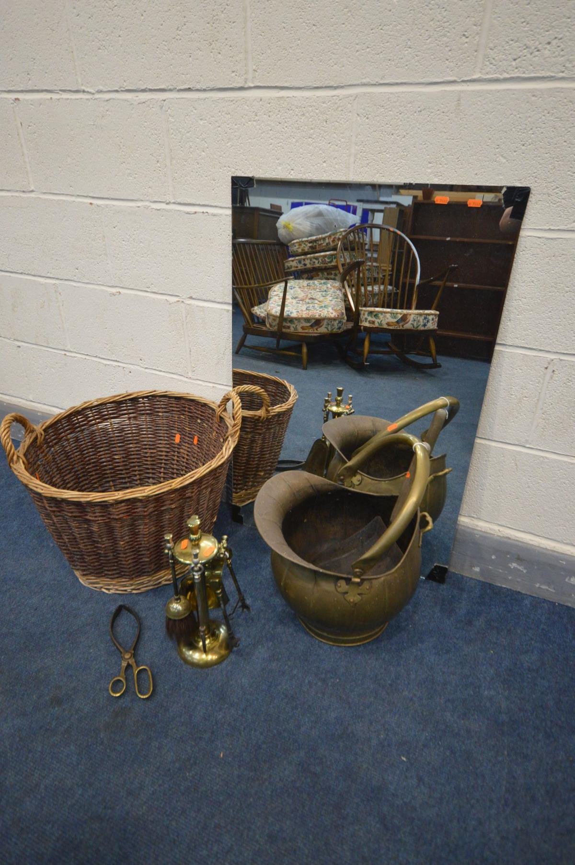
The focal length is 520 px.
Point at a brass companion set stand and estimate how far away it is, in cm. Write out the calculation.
Pixel: (201, 597)
Opposite edges: (194, 515), (205, 666)
Span in the image = √((205 - 194)² + (666 - 515)²) = 151 px
Actual span ≈ 29.4 cm
Distance from the camera = focal length × actual span / span in the image = 520 × 29.4 / 151 = 101.2 cm
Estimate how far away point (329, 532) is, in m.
1.180
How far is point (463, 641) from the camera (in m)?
1.105
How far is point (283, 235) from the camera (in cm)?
126.9
